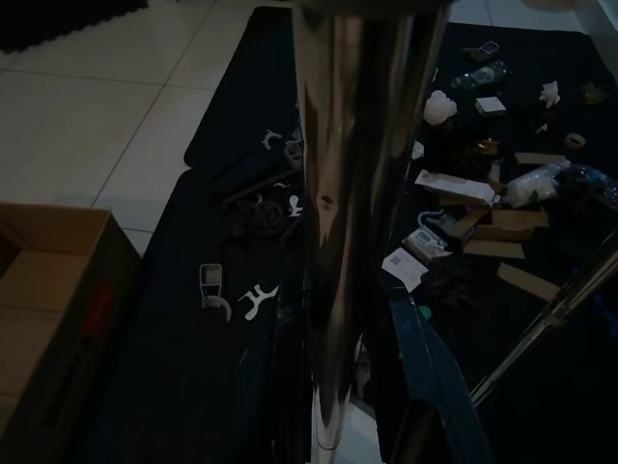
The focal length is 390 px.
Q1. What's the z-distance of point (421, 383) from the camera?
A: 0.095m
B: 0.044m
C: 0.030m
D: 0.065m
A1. D

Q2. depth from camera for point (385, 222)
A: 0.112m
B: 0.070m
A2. B

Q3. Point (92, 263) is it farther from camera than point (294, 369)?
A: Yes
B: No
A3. A

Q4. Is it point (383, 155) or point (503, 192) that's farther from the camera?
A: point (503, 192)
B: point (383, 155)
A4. A

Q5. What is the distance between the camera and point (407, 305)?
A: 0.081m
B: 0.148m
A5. A

